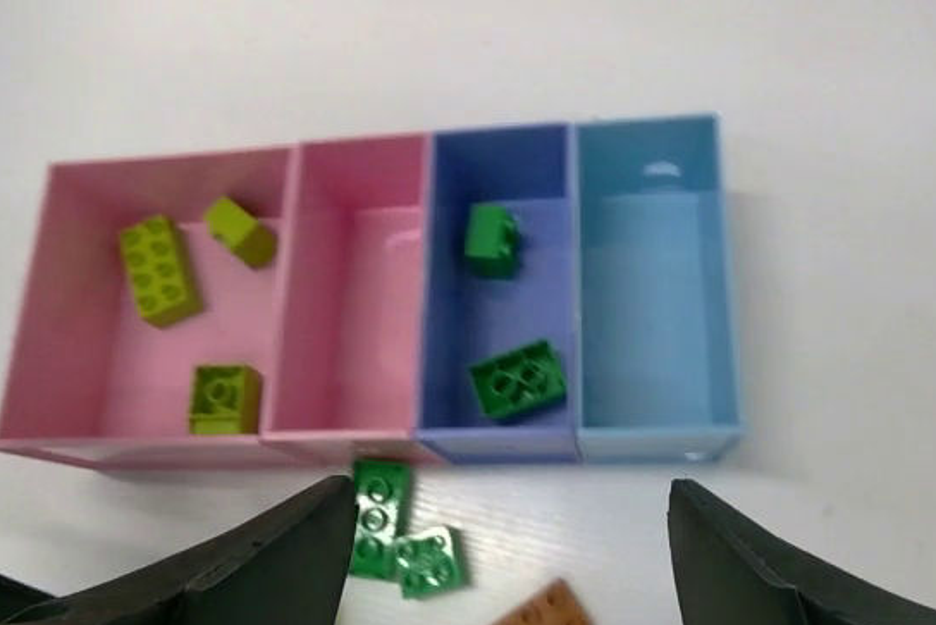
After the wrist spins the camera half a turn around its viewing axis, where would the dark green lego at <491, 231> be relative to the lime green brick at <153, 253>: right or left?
Left.
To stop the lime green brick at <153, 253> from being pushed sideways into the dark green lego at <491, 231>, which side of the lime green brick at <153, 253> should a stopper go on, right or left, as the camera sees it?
Right.
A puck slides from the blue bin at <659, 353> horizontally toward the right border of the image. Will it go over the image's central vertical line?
No.
